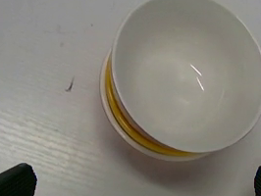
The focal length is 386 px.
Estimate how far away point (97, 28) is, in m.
0.359
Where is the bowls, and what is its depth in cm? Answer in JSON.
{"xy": [188, 76], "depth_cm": 31.2}
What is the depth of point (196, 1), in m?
0.278
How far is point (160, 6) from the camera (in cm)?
27.2
